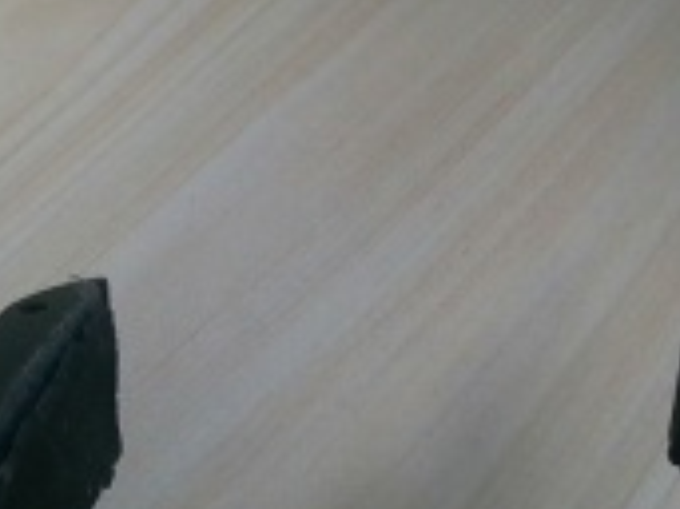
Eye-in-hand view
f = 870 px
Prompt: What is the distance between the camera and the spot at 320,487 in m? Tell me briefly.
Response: About 0.149 m.

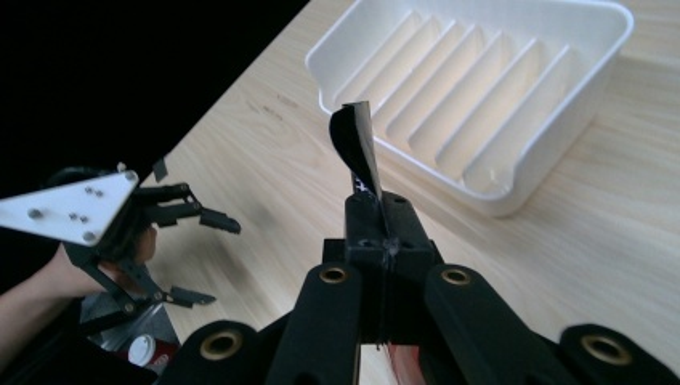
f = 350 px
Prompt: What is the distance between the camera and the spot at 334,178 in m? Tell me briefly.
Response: About 0.376 m.

